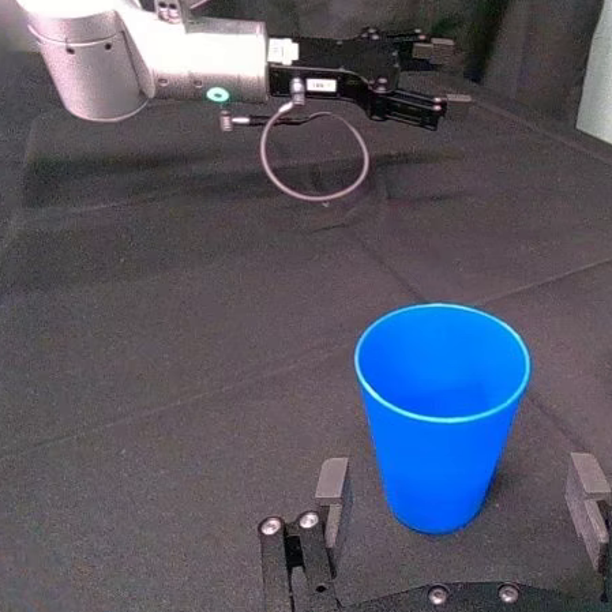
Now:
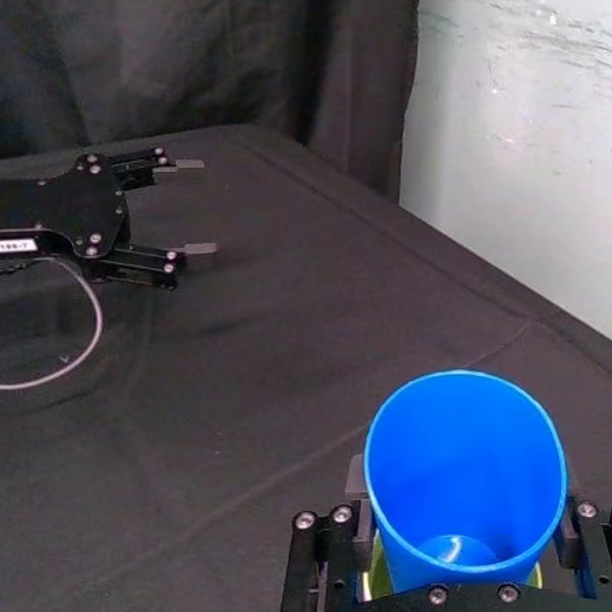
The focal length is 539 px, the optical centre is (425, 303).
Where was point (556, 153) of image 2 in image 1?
out of view
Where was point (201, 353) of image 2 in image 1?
[431, 210]
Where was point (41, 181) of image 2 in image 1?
[339, 41]
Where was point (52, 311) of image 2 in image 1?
[305, 176]
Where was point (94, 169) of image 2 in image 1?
[374, 37]
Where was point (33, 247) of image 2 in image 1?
[333, 88]
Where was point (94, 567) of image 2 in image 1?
hidden
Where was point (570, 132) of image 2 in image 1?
out of view
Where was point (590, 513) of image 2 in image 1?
on the gripper
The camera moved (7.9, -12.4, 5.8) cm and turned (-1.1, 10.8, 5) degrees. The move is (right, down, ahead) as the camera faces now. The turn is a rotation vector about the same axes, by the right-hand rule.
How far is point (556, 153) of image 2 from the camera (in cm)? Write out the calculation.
In image 1: out of view, so can't triangulate
Depth by eye ≈ 74.7 cm
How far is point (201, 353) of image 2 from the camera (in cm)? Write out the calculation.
In image 1: (431, 210)
Lens distortion: small
With the camera's turn undone = (431, 210) rotated by (1.1, -10.8, -5) degrees = (320, 202)
Disparity in y = 202 - 353 = -151 px
Pixels from centre = 202 - 303 = -101 px
Depth = (focal length · move down - pixels from centre · move ahead) / disparity = (539 · (-12.4) - (-101) · 5.8) / (-151) = (-6683.6 - (-585.8)) / (-151) = -6097.8 / (-151) = 40.4 cm
